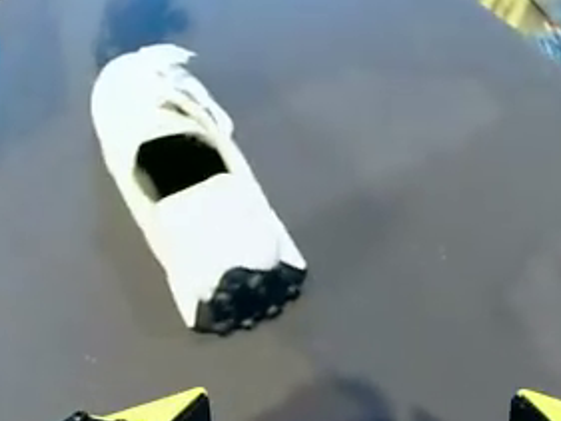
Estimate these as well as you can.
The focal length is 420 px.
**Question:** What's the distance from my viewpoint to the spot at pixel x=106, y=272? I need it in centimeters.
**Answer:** 32.1 cm.

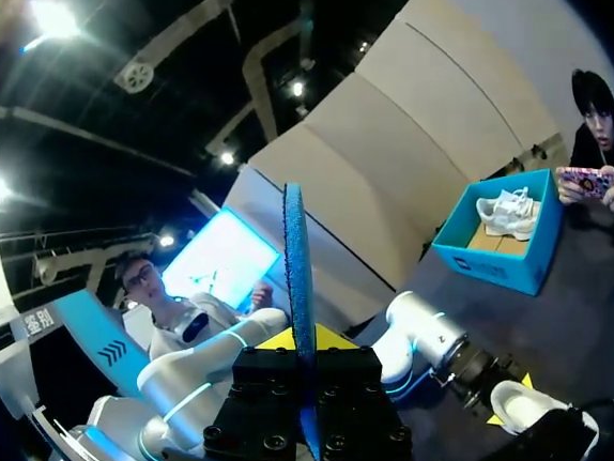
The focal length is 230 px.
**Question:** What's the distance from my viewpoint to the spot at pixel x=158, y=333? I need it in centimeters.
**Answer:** 70.1 cm.

